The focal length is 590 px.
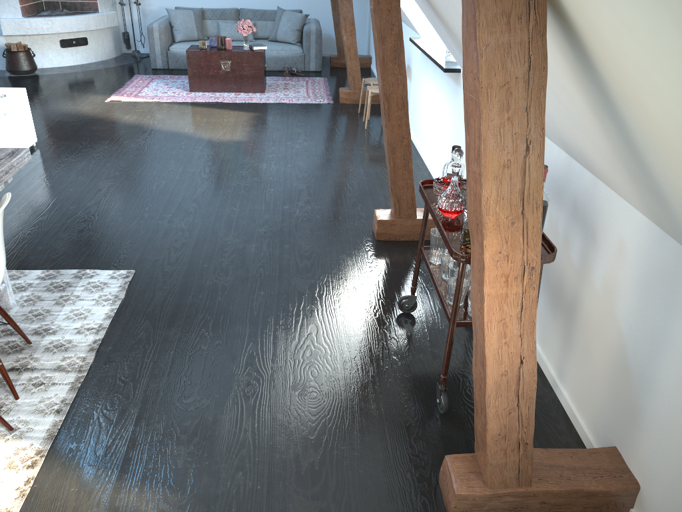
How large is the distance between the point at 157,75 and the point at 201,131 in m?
2.82

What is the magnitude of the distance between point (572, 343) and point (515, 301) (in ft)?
3.30

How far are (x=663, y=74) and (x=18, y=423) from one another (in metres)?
2.43

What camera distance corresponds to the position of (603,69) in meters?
1.28

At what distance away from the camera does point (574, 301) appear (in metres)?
2.41

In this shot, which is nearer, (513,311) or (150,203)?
(513,311)

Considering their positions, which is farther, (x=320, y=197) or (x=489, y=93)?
(x=320, y=197)

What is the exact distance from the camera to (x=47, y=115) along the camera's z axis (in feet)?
20.3

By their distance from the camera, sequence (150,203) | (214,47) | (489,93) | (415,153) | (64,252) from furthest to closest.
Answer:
(214,47), (415,153), (150,203), (64,252), (489,93)

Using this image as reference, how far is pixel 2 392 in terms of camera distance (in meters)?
2.47

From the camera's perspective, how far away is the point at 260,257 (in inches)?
141

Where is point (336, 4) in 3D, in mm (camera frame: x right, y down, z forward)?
(-62, -3626, 8518)

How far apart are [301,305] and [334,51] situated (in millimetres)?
7492

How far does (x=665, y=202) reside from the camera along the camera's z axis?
5.16ft

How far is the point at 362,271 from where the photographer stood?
11.3 ft

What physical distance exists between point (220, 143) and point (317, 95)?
2.20 metres

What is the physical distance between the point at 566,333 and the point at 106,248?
267cm

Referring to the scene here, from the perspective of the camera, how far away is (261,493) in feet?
6.77

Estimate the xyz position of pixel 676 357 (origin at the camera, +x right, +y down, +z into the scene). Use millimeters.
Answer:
(999, 302, 1759)

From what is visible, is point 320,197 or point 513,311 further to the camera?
point 320,197

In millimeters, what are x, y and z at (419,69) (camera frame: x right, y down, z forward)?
(721, -1722, 5443)

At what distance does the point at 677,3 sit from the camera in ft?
2.65

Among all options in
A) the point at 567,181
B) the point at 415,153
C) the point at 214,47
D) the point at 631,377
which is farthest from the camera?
the point at 214,47
